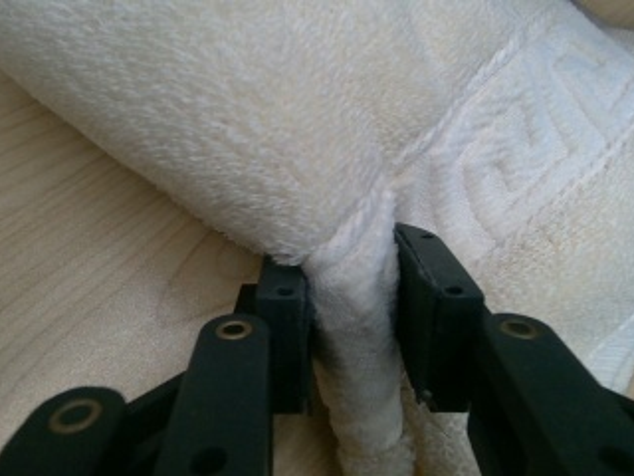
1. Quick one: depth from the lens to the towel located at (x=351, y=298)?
0.082 m.
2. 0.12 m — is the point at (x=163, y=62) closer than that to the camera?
Yes.
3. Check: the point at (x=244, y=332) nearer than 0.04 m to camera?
No.
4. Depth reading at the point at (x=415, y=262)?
0.081 m.
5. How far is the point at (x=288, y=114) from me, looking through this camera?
0.078 m.
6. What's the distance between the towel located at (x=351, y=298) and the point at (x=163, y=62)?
0.052 m.
